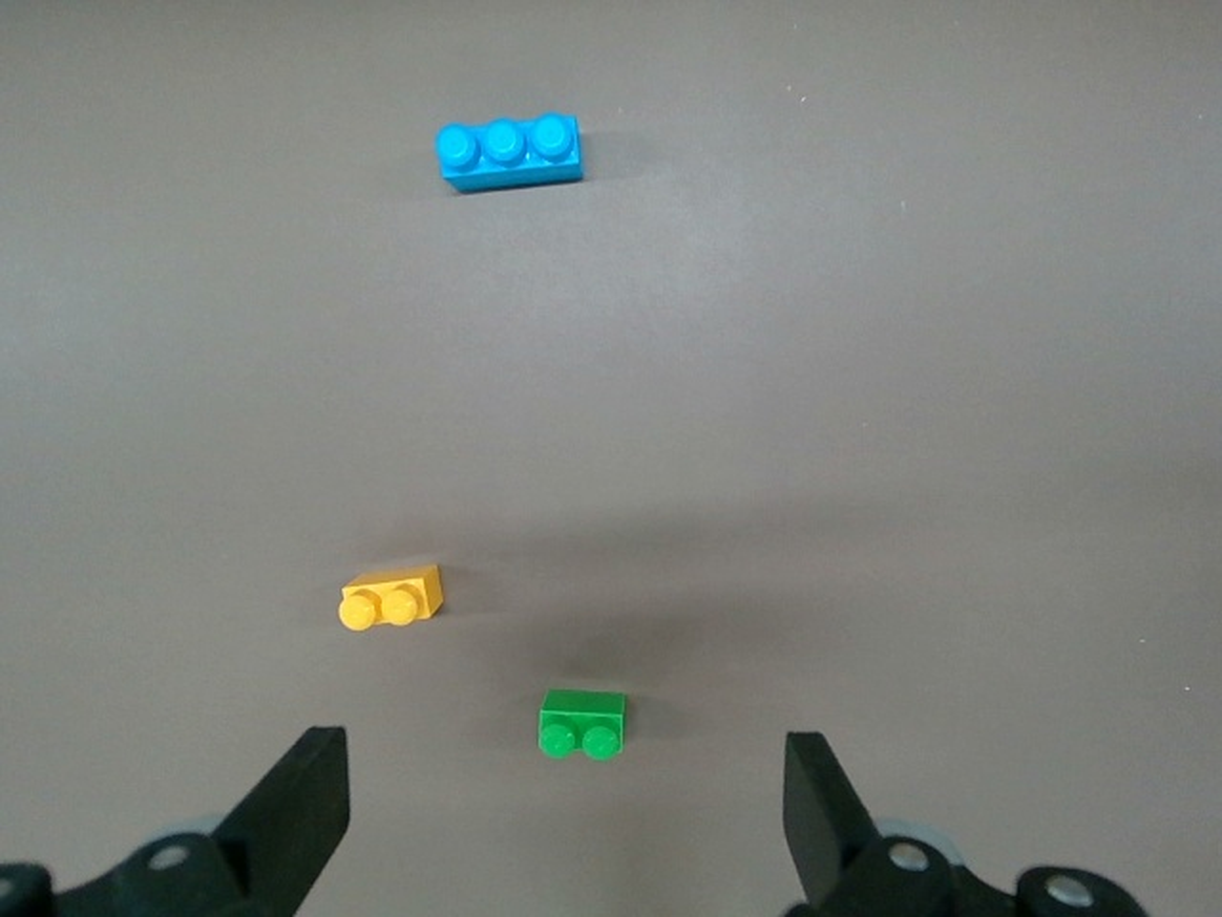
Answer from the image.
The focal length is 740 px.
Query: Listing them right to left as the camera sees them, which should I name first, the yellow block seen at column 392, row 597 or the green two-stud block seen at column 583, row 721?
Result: The green two-stud block.
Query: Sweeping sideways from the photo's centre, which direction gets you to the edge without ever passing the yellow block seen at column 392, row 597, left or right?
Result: Right.
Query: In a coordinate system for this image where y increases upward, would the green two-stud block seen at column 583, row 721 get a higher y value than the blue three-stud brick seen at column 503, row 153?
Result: No.
